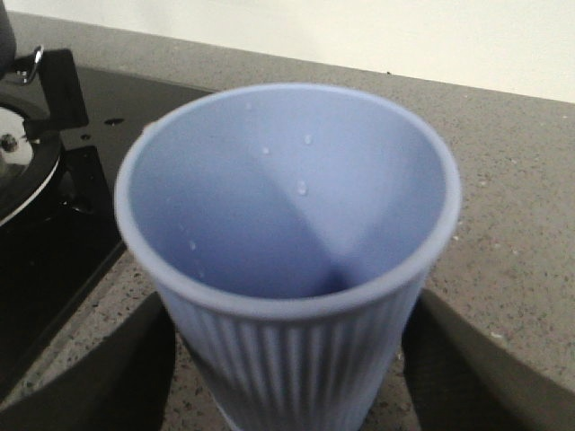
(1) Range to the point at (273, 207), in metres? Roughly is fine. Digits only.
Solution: 0.16
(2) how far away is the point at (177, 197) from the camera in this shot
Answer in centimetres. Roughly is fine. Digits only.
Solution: 13
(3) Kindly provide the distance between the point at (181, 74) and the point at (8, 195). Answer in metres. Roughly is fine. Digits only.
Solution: 0.19
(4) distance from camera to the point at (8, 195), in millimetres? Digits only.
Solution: 235
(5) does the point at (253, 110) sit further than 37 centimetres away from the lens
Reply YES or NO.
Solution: NO
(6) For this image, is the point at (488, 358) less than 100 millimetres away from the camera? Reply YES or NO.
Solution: YES
